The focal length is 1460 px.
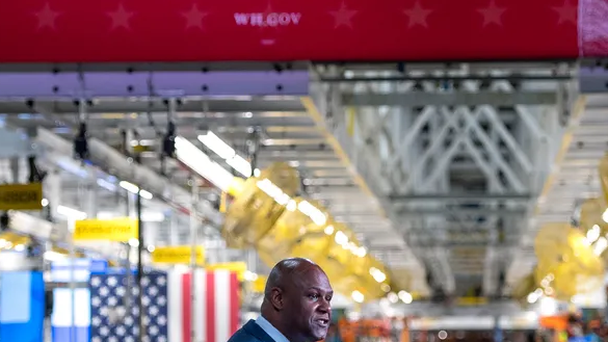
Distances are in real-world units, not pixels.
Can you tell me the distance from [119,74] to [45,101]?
2383 millimetres

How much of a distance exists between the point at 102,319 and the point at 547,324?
24257 millimetres

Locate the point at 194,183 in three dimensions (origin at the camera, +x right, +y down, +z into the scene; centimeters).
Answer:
(-97, 11, 1301)

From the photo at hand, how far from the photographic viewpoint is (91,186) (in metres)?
23.5

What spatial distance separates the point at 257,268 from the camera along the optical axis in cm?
4075

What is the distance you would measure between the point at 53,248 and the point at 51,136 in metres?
10.6

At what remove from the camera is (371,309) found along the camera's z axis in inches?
1517

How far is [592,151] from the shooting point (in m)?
14.5

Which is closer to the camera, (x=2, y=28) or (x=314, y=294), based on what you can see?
(x=314, y=294)

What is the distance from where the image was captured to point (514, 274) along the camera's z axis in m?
40.1

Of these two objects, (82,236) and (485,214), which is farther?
(485,214)

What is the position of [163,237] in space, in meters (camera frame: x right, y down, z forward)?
(-3.65, 1.73, 37.98)

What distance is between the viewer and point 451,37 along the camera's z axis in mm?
7940

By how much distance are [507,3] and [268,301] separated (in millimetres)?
4148

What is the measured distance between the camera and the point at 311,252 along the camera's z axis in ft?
55.1

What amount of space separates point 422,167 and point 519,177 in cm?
471

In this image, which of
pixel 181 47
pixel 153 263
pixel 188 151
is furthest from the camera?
pixel 153 263

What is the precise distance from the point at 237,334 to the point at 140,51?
4171 mm

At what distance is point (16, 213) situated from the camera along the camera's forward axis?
1849 cm

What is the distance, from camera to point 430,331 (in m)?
47.9

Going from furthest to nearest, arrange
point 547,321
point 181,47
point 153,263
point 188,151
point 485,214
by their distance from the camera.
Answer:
point 547,321
point 485,214
point 153,263
point 188,151
point 181,47

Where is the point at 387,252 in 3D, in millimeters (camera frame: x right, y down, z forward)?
(1949, 1901, 34234)

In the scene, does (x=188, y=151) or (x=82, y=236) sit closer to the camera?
(x=188, y=151)
